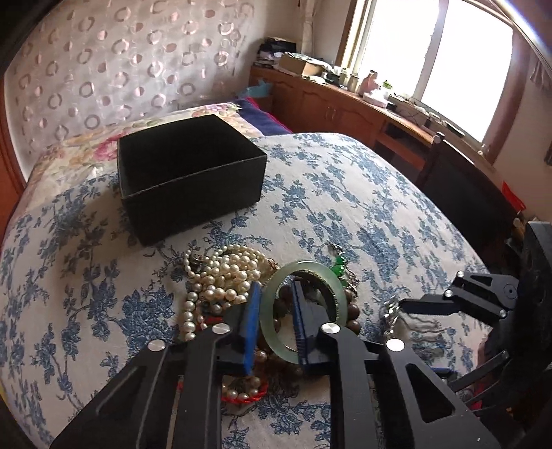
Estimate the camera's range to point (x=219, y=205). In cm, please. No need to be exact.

19 centimeters

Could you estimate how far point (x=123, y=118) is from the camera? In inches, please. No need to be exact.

52 inches

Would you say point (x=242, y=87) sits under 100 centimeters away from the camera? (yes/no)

no

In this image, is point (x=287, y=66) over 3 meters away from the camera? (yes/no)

no

